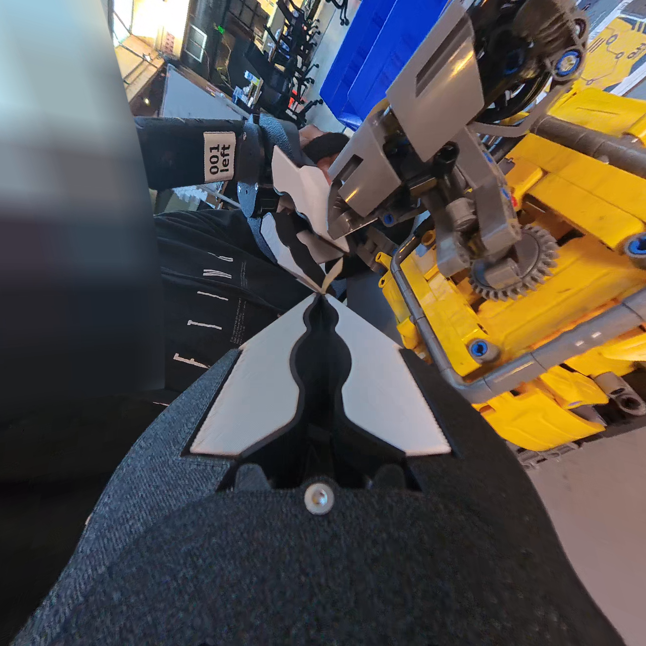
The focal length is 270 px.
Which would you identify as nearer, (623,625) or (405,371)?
(405,371)

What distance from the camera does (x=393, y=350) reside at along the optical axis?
9.5 cm

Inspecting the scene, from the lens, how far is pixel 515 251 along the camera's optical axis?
0.098m

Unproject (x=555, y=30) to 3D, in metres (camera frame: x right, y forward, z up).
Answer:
(0.060, 0.069, 0.075)

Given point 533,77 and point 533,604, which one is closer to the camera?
point 533,604

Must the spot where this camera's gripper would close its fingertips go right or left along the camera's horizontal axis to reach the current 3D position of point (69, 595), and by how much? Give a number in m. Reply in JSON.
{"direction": "left", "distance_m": 0.040}

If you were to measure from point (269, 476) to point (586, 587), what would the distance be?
17.9 centimetres

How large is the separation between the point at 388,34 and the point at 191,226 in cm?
35.2

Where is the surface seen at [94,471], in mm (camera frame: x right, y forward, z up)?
(-182, 216, -118)

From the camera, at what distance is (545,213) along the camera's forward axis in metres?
0.100

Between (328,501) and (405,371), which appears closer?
(328,501)

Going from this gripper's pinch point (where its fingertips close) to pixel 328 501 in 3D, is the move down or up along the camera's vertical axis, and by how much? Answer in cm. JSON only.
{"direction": "down", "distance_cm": 4.9}

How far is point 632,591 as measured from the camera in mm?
122

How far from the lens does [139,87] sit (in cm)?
490.2

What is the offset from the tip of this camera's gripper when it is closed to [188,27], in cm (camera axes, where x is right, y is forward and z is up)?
(-236.1, 460.7, 517.7)

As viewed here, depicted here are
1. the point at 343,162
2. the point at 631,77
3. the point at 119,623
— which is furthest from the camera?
the point at 631,77

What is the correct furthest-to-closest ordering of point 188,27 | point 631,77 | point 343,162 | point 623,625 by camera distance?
point 188,27 → point 631,77 → point 623,625 → point 343,162

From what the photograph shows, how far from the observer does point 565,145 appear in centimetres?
9.6

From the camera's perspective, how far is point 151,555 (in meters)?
0.044

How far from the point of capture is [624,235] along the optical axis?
74 millimetres

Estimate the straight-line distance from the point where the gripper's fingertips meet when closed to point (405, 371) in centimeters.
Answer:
7.8

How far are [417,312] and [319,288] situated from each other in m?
0.077

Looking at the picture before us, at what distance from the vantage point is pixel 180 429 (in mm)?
68

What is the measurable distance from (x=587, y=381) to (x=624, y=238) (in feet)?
0.214

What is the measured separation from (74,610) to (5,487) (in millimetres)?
251

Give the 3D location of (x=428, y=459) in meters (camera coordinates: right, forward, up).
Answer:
(0.024, 0.062, -0.031)

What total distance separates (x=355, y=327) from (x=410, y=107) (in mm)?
71
